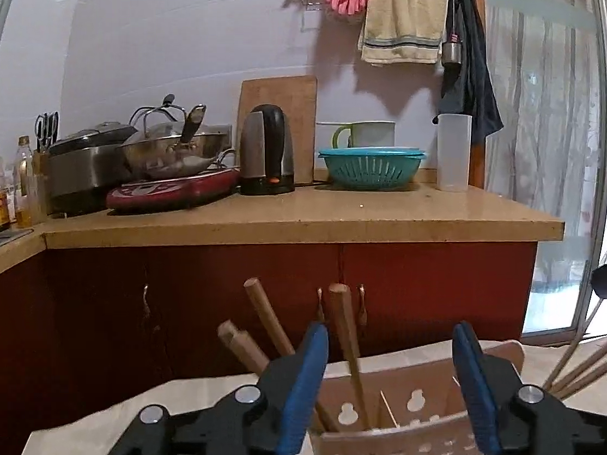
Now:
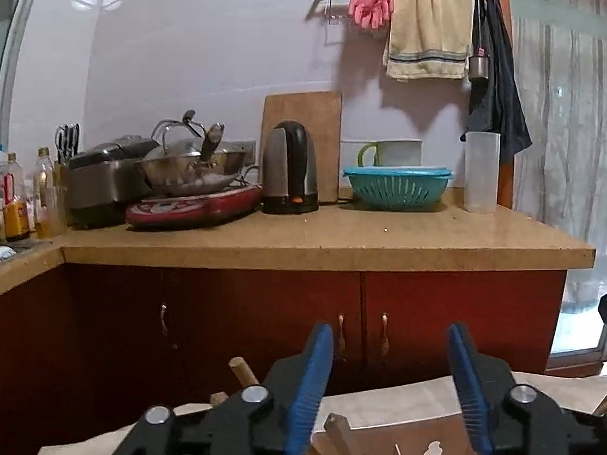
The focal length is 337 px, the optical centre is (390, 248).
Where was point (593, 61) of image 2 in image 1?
[566, 49]
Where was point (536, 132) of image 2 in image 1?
[507, 116]
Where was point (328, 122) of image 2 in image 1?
[304, 105]
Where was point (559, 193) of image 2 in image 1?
[530, 174]
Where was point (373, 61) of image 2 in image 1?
[348, 46]
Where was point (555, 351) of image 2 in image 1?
[530, 328]
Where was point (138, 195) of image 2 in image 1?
[118, 180]
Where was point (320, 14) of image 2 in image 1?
[297, 1]
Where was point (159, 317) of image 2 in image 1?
[142, 297]
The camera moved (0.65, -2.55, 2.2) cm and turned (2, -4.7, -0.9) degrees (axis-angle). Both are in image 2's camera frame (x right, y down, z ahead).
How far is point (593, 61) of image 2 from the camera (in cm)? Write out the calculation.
Same point in image 1: (566, 49)
Lens distortion: too large to triangulate
Depth by eye ≈ 115.9 cm
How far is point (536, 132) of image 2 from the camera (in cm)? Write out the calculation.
Same point in image 1: (507, 116)
Lens distortion: too large to triangulate
Depth by eye ≈ 123.8 cm
